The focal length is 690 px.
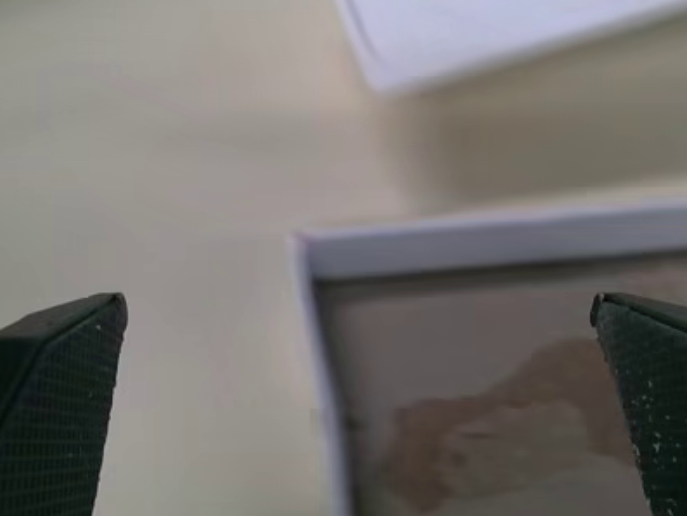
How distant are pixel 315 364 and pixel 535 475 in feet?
0.17

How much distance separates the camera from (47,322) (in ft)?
0.26

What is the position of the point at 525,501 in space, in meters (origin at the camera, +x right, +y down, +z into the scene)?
(0.037, 0.050, 0.142)

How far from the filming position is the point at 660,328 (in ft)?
0.29

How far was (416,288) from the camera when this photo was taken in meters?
0.17

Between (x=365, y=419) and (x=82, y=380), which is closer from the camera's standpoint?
(x=82, y=380)

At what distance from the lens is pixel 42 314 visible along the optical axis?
0.08 m

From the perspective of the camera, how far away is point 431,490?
14.2 cm

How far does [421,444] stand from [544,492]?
2.7 cm

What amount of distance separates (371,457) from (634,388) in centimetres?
6.6

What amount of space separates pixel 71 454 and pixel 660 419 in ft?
0.23

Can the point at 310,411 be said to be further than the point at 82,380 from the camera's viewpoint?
Yes

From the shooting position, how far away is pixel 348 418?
15.0cm

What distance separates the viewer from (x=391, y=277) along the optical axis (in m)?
0.17

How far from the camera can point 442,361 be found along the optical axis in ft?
0.53

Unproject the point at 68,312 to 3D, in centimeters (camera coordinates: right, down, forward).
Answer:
(-3.5, 0.7, 8.5)

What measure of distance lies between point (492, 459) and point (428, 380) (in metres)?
0.02

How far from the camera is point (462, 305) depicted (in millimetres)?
169

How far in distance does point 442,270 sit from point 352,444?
0.05 metres

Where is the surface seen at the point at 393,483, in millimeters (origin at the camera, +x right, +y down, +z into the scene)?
(10, 47, 142)
